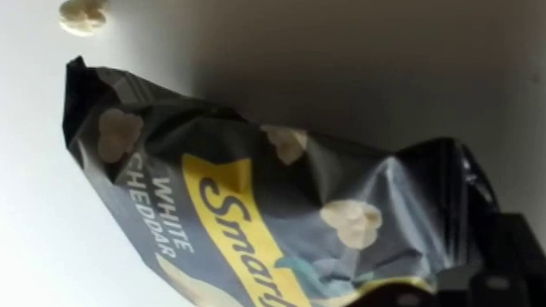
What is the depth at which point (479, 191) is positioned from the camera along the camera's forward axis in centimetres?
15.6

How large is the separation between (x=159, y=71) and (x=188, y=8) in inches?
1.39

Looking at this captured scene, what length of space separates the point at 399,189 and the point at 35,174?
0.259 metres

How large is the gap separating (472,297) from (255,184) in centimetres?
7.8

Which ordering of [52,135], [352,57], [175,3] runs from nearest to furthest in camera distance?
[352,57], [175,3], [52,135]

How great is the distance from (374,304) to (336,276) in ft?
0.194

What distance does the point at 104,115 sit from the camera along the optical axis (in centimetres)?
21.4

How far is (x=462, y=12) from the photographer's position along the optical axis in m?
0.175

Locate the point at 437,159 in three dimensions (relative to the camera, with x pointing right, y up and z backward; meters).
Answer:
(0.041, -0.001, -0.155)

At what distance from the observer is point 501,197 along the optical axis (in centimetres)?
19.5

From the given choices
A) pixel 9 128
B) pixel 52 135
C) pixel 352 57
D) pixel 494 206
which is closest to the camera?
pixel 494 206

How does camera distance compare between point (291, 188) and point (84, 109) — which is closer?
point (291, 188)

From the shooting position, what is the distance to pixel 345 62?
20.7 cm

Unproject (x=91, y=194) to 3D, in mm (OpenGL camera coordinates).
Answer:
(-90, -21, -341)

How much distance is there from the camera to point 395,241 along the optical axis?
161mm

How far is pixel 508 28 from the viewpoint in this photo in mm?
169

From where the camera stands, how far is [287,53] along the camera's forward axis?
0.219 m

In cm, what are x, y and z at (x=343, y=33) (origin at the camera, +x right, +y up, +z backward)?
(2.3, 3.8, -20.2)

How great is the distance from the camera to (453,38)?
180mm

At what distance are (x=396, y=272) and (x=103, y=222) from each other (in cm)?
22.1

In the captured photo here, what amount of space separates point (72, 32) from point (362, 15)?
0.125 m

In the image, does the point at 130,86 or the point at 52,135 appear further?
the point at 52,135

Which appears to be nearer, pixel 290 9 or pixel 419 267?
pixel 419 267
